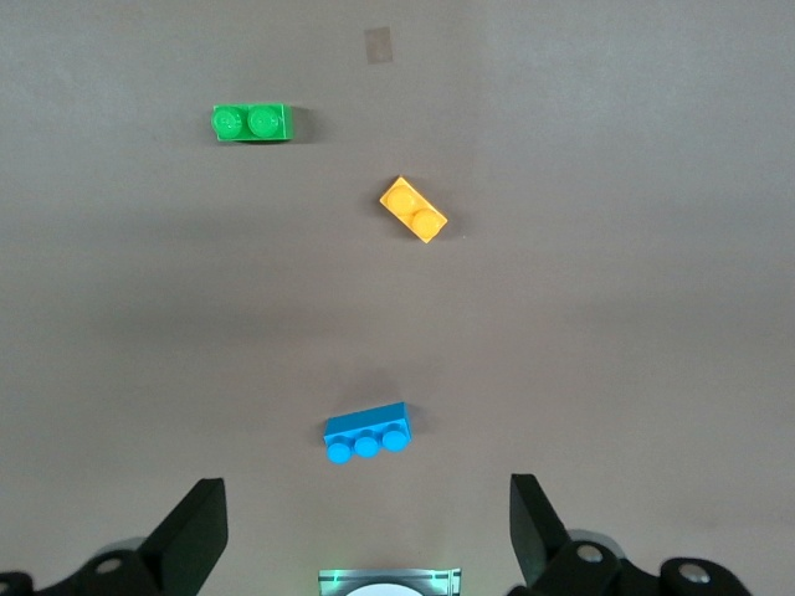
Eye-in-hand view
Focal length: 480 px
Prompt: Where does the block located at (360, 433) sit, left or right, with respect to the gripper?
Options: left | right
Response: left

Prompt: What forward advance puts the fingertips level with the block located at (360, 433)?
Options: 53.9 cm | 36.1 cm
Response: 36.1 cm

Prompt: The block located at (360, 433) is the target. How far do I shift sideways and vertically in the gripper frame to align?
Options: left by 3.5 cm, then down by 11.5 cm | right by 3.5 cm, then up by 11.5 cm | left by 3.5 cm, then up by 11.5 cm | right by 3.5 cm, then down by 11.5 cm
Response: left by 3.5 cm, then down by 11.5 cm

